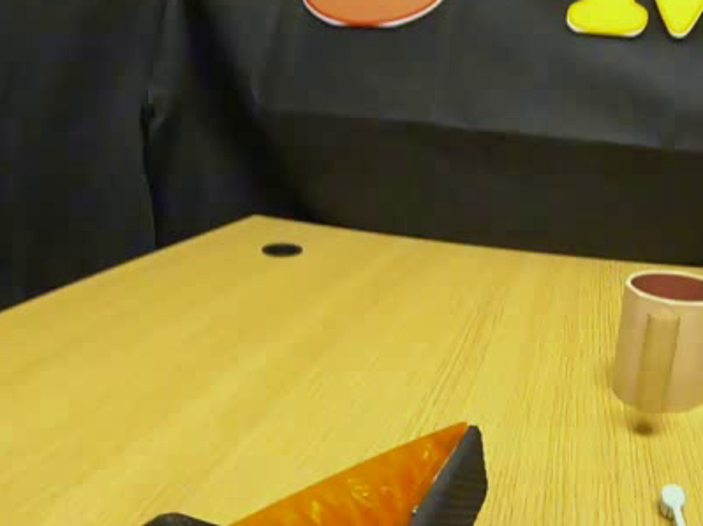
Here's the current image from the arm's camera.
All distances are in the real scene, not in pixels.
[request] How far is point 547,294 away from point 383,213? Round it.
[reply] Approximately 12 inches.
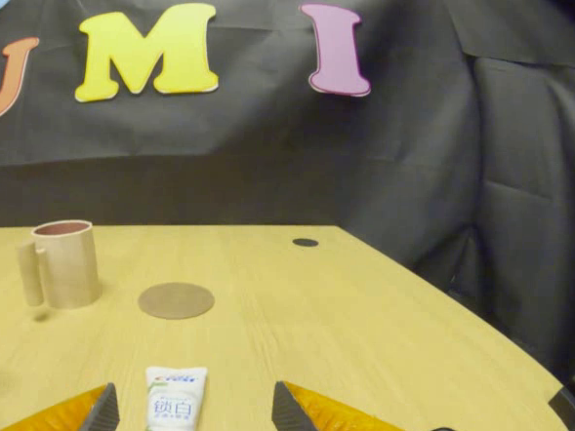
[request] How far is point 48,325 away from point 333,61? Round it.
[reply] Approximately 31 inches.
